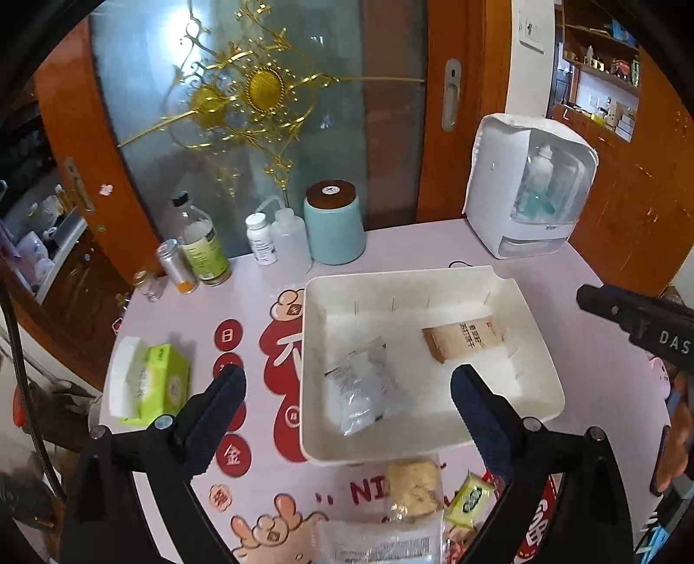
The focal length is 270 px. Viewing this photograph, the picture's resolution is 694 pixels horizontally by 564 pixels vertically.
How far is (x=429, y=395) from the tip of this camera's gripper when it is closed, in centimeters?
26.1

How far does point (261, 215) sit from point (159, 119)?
0.294 meters

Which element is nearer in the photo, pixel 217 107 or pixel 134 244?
pixel 217 107

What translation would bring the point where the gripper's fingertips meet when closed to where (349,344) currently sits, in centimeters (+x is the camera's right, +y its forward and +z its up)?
(0.7, 27.2, -4.2)

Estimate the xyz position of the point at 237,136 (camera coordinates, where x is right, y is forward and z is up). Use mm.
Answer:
(-196, 398, 289)

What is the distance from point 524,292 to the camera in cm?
44.7

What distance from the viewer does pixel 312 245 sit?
19.34 inches

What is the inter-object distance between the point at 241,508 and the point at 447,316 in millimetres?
429

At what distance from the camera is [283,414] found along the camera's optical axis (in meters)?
0.336

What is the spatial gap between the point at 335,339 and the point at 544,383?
1.042 ft

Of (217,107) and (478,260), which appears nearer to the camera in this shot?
(217,107)

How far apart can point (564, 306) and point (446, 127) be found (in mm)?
446

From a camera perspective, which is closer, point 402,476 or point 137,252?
point 402,476

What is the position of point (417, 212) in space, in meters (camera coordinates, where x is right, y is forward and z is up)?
(0.177, 0.610, 0.197)

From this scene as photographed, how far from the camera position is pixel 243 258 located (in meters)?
0.549

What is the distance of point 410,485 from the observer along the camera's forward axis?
0.242 metres

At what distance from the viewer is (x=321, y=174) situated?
1.653 feet

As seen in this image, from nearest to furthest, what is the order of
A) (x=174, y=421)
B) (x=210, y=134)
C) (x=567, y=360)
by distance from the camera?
(x=174, y=421), (x=567, y=360), (x=210, y=134)

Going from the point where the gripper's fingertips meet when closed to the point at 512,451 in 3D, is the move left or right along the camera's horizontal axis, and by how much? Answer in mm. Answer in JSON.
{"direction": "right", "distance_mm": 49}

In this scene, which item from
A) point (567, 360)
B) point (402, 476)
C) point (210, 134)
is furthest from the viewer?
point (210, 134)

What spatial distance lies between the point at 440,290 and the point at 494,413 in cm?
35.0

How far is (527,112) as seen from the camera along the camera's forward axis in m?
0.400

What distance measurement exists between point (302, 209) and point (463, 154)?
0.383m

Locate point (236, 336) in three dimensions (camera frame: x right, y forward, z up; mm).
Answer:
(-184, 422, -73)

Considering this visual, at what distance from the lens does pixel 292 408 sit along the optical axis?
341 millimetres

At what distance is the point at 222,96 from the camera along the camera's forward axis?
331mm

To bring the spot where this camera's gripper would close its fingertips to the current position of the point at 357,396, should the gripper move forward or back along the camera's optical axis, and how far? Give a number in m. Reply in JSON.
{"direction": "forward", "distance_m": 0.171}
